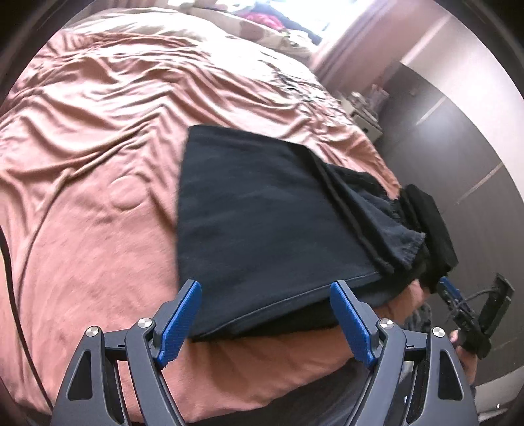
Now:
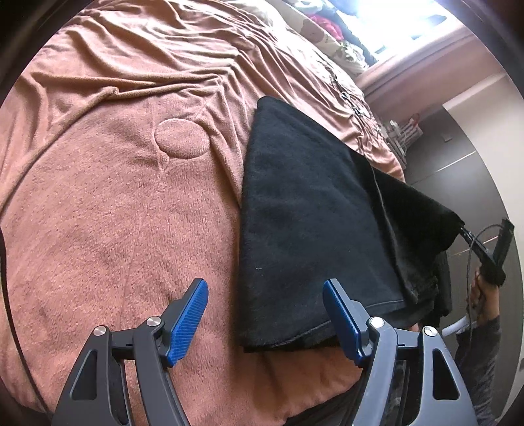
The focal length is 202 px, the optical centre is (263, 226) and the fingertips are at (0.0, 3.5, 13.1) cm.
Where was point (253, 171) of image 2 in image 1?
[182, 201]
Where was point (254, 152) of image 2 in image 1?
[182, 184]
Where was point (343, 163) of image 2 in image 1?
[282, 159]
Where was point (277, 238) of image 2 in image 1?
[205, 252]
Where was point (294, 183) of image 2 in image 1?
[222, 198]
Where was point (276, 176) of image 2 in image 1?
[203, 199]
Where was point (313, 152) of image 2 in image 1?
[244, 162]
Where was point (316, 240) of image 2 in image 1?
[248, 243]
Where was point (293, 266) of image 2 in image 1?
[221, 271]
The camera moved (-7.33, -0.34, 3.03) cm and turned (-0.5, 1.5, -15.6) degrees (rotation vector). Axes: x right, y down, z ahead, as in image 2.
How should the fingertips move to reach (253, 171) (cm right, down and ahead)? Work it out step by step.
Match in image 1: (182, 201)
Lens distortion: too large to triangulate
Depth ≈ 17.0 cm
Right of the camera ≈ -0.9 cm
Down from the camera ≈ -4.8 cm
From the fingertips = (right, down, depth) - fingertips = (-0.9, -4.8, 17.0) - (0.0, 3.5, 13.1) = (-0.9, -8.3, 3.9) cm
Is that point where the fingertips would close? no
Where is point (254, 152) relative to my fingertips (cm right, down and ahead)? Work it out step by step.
Match in image 1: (182, 184)
Lens distortion: too large to triangulate
Depth ≈ 18.2 cm
Right of the camera ≈ -0.8 cm
Down from the camera ≈ -7.0 cm
From the fingertips = (right, down, depth) - fingertips = (-0.8, -7.0, 18.2) - (0.0, 3.5, 13.1) = (-0.8, -10.5, 5.1) cm
Is that point where the fingertips would close? no
